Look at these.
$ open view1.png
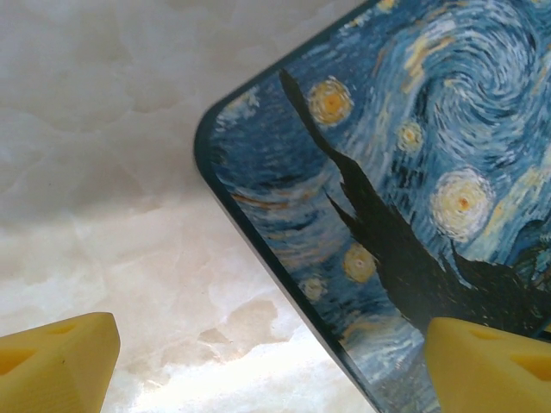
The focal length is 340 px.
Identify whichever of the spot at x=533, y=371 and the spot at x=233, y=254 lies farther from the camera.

the spot at x=233, y=254

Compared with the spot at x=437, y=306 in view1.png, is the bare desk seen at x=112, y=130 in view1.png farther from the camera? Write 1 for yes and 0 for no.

1

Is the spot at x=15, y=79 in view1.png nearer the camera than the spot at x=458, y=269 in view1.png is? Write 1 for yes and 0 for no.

0

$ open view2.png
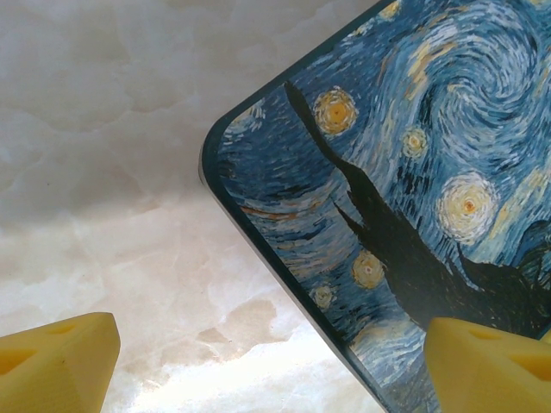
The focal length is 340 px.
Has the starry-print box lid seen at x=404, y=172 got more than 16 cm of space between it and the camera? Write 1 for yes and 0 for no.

0

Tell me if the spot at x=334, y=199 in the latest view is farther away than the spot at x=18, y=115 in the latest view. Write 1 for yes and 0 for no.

0

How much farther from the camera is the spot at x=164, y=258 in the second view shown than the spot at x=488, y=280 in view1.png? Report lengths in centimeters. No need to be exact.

4 cm

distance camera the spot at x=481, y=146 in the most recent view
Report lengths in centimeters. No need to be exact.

11 cm

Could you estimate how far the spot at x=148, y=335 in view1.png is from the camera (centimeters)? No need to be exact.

16 cm

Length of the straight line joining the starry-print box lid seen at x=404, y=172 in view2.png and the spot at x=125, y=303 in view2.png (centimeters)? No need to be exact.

13 cm

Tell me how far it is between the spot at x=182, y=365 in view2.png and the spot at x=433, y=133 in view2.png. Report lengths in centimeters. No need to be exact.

15 cm

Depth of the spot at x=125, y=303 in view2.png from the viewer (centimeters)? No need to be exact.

15 cm

